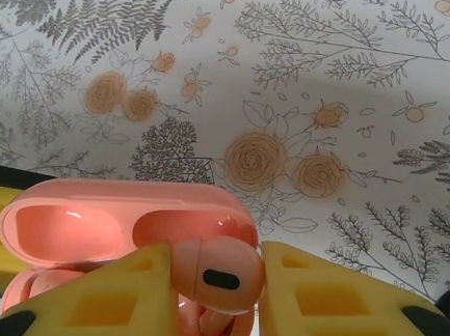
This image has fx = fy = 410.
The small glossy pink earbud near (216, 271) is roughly 17mm across.
